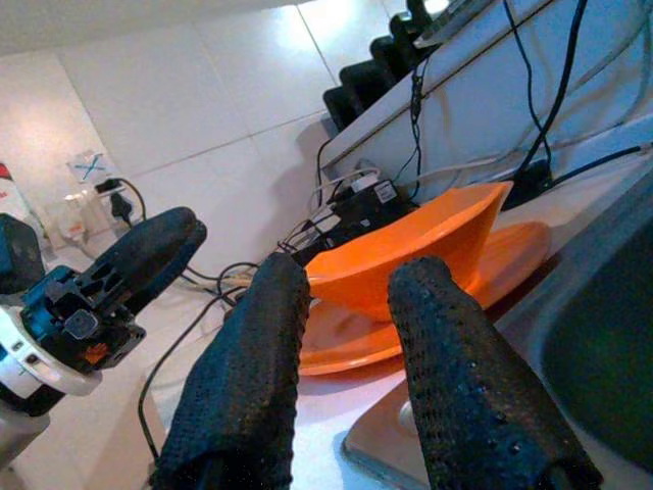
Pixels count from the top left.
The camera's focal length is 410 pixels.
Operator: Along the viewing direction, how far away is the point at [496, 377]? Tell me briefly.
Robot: About 6.1 centimetres.
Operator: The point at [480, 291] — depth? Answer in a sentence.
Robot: It's roughly 27.7 centimetres from the lens.
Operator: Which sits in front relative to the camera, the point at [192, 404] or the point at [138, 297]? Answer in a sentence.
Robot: The point at [192, 404] is nearer the lens.
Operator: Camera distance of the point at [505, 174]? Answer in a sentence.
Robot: It's 54.9 centimetres away.
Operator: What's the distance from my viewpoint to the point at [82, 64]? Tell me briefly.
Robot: 79.2 centimetres or so.
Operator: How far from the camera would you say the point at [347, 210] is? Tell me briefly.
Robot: Approximately 74.5 centimetres.
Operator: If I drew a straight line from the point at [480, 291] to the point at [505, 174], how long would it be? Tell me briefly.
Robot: Best guess: 32.9 centimetres.
